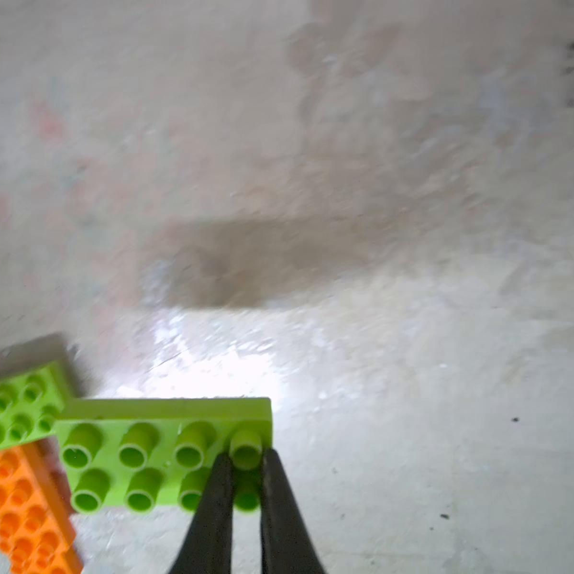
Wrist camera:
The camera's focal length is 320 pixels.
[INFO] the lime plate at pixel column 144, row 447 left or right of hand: Left.
